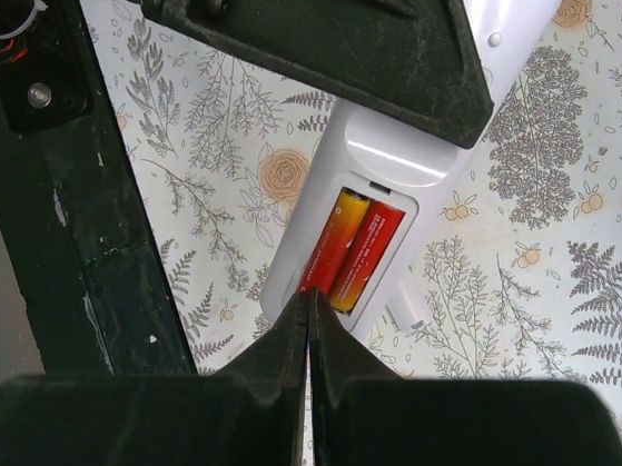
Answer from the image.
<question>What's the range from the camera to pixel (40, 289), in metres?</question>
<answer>The distance from the camera to pixel (40, 289) is 0.353 metres.</answer>
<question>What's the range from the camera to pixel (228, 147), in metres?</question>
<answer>The distance from the camera to pixel (228, 147) is 0.338 metres.</answer>
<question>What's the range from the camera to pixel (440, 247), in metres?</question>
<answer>The distance from the camera to pixel (440, 247) is 0.324 metres.</answer>
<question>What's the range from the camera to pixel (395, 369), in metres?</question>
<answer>The distance from the camera to pixel (395, 369) is 0.327 metres.</answer>
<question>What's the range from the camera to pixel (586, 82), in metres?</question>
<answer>The distance from the camera to pixel (586, 82) is 0.314 metres.</answer>
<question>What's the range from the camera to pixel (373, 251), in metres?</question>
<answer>The distance from the camera to pixel (373, 251) is 0.139 metres.</answer>
